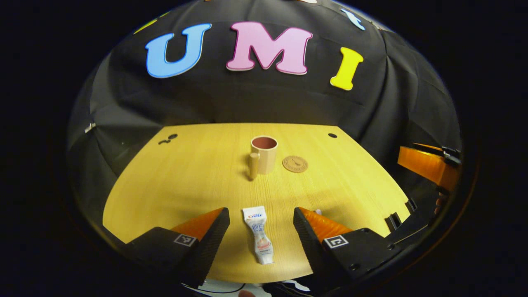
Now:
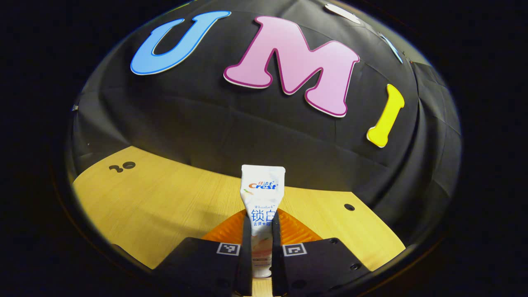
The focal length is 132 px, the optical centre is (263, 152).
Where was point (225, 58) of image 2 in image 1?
[223, 57]
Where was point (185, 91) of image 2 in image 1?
[204, 80]
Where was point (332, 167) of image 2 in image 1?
[309, 107]
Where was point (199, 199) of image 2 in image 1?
[230, 136]
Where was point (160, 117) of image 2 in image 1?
[190, 98]
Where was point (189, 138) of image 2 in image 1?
[213, 105]
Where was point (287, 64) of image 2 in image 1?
[260, 52]
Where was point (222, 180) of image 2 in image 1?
[239, 126]
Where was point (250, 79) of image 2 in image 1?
[241, 66]
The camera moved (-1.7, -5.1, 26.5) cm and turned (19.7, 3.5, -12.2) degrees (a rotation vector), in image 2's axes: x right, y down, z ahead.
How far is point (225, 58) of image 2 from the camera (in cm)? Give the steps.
Match in image 1: (223, 57)
Lens distortion: too large to triangulate
Depth by eye ≈ 23.4 cm
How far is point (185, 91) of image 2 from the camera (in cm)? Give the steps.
Match in image 1: (204, 80)
Lens distortion: too large to triangulate
Depth by eye ≈ 26.8 cm
